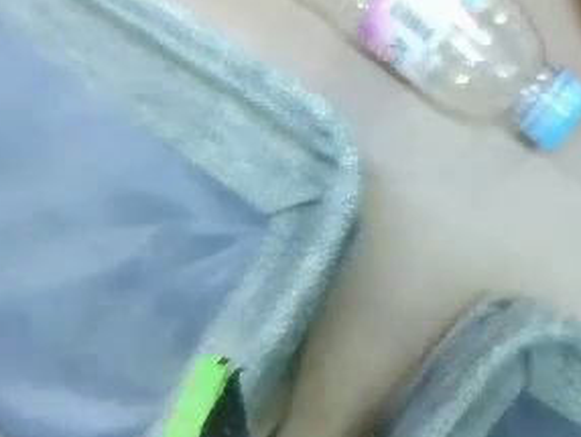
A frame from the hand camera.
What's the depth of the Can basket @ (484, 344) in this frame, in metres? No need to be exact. 0.24
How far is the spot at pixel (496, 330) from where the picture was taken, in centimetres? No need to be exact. 24
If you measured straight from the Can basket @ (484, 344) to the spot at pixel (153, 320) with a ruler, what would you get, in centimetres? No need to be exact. 15
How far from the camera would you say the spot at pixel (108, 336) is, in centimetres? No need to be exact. 32
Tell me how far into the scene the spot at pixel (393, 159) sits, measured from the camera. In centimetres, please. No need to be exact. 32
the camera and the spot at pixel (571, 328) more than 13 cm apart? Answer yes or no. yes
